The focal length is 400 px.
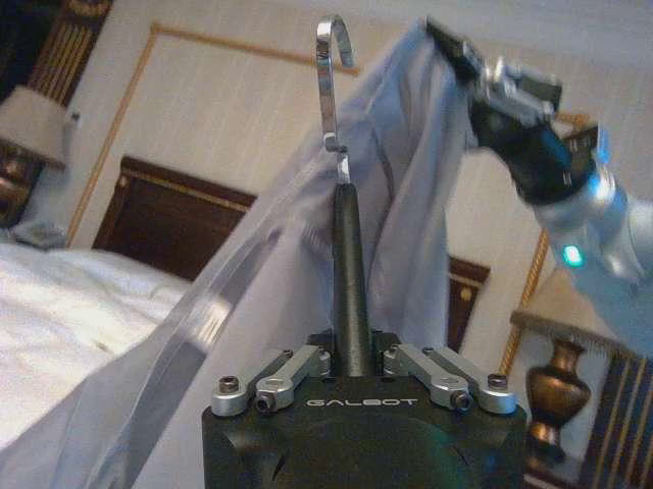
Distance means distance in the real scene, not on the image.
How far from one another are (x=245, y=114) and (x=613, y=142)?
1.781 meters

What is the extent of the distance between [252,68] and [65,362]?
6.266 feet

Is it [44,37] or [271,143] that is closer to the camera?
[271,143]

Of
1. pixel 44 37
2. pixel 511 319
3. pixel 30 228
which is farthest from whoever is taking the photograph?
pixel 44 37

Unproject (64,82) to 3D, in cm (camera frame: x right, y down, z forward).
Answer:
(-160.3, -102.1, 242.1)

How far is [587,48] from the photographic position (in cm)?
185.4

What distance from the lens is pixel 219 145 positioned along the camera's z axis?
2.157 m

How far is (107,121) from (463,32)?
2025 millimetres

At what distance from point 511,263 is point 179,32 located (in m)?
2.221

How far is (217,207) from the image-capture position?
2.039 m

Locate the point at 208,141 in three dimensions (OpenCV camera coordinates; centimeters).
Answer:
(-64.9, -58.9, 217.5)

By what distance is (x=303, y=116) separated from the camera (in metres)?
2.091

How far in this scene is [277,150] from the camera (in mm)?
2091

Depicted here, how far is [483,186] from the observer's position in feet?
6.091

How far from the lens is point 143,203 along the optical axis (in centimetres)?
212.5

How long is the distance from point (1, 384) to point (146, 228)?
163.9 cm

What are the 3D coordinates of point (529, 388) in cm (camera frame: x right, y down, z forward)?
(75.1, 52.2, 148.9)

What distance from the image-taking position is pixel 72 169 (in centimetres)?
231.9

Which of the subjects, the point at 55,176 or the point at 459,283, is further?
the point at 55,176

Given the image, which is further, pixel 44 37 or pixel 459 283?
pixel 44 37

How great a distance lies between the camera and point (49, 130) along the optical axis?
209.0 centimetres

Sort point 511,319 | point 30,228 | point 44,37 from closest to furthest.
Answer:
point 511,319 → point 30,228 → point 44,37

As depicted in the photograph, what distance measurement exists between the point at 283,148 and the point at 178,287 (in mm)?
884
